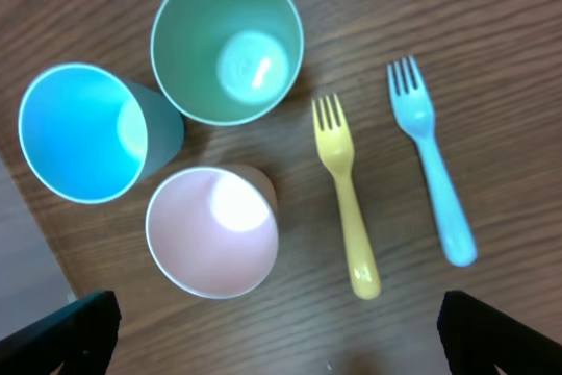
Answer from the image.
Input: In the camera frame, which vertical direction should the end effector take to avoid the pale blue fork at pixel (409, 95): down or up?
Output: Down.
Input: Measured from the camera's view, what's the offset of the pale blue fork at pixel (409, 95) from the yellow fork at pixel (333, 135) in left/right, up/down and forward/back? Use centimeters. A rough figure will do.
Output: Right 5 cm; up 3 cm; back 1 cm.
